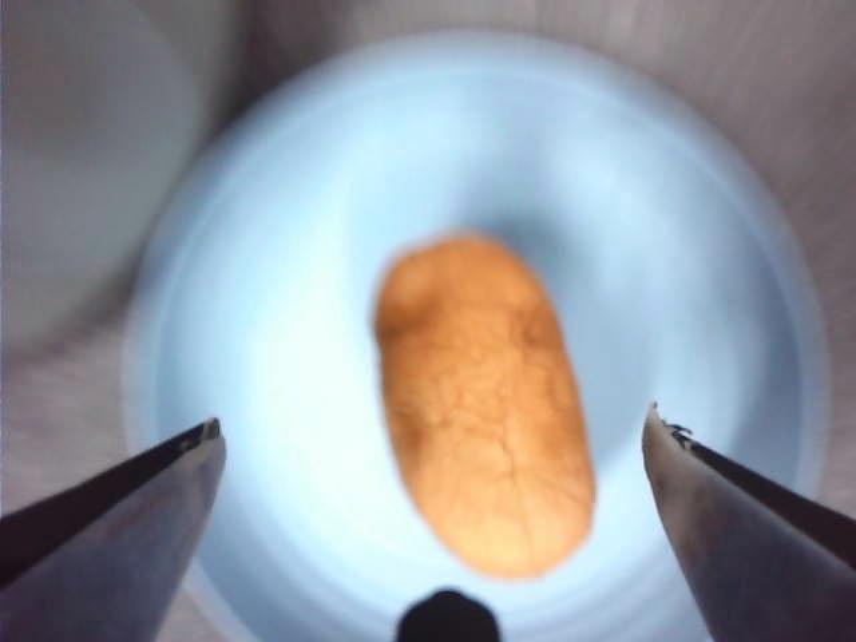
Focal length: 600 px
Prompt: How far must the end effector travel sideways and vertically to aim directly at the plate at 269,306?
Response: Move 5.9 cm to the left and 0.0 cm up to align with the plate at 269,306.

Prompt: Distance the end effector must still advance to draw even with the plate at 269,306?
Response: Around 8.3 cm to go.

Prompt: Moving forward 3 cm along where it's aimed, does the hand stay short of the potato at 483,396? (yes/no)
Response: No

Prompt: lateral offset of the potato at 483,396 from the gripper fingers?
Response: 1.1 cm to the right or so.

